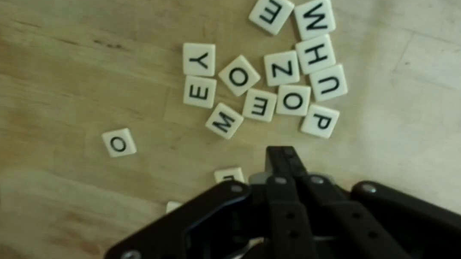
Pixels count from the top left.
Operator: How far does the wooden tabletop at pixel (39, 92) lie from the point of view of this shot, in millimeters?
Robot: 206 mm
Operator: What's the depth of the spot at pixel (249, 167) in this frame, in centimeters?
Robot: 21.6 cm
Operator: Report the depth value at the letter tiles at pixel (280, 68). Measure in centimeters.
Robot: 18.4 cm
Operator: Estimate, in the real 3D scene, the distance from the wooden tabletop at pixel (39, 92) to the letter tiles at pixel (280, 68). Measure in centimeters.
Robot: 15.8 cm
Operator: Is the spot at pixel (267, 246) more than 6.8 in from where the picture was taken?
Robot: no
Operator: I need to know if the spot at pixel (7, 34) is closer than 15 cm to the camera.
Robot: no
